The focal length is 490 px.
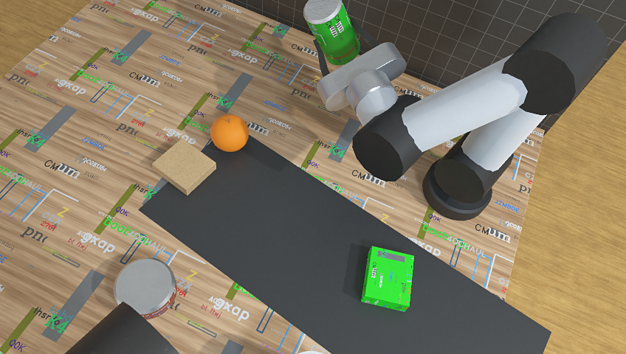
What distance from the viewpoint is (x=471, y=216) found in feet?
2.79

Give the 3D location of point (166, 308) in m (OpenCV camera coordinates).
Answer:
(-0.212, 0.191, 0.712)

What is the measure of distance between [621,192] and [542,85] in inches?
61.47

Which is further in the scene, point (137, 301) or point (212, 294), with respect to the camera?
point (212, 294)

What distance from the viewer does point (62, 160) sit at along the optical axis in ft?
2.74

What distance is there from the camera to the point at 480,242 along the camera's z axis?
0.84 m

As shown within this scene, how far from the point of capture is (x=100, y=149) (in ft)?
2.81

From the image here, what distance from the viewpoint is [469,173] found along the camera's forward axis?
2.504 ft

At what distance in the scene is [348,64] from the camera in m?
0.78

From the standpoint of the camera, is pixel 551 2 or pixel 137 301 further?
pixel 551 2

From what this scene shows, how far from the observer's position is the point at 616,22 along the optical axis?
794mm

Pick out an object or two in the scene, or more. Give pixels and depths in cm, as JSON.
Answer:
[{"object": "box", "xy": [388, 279], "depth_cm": 75.7}, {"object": "can", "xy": [332, 30], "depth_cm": 80.4}]

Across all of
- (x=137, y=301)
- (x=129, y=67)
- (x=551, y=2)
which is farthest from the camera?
(x=129, y=67)

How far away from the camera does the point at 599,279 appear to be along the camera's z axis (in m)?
1.65

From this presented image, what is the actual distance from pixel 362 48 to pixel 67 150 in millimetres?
613

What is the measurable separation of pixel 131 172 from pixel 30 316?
264 millimetres

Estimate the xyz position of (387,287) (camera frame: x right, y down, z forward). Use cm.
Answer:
(11.4, 16.8, 75.0)

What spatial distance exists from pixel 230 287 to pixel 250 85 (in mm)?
414
